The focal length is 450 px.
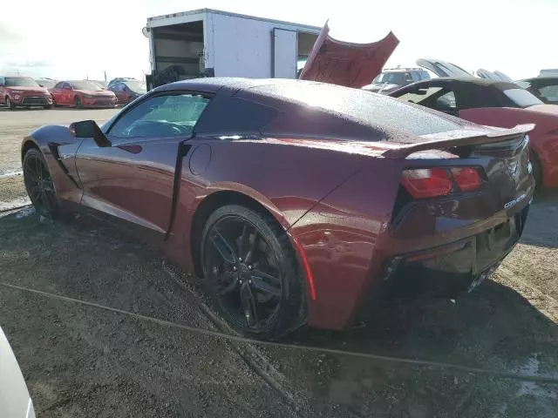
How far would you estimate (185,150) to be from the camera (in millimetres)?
2615

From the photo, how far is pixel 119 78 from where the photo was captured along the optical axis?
23.1 m

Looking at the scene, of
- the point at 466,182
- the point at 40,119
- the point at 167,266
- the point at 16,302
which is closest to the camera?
the point at 466,182

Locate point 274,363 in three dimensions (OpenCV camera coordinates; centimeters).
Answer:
(-2, 76, 218)

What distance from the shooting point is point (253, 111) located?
8.25ft

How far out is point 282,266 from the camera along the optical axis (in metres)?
2.13

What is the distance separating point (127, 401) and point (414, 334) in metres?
1.48

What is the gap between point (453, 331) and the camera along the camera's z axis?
8.02 ft

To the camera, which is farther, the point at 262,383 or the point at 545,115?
the point at 545,115

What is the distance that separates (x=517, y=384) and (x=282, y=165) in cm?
147

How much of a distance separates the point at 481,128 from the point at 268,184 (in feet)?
4.35

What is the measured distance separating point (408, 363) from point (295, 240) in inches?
32.7

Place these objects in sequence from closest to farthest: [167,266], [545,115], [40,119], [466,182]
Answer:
[466,182] → [167,266] → [545,115] → [40,119]

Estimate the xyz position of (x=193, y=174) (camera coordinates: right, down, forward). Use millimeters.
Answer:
(-487, -195, 2527)

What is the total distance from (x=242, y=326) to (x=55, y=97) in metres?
20.8

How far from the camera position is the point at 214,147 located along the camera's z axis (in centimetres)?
246

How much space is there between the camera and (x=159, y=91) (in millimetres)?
3168

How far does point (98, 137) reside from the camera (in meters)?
3.28

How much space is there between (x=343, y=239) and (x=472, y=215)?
59 centimetres

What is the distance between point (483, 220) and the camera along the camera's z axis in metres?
2.01

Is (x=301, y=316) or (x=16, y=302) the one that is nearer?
(x=301, y=316)

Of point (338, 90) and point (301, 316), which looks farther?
point (338, 90)

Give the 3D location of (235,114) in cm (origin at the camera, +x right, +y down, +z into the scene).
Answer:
(-25, -55, 257)
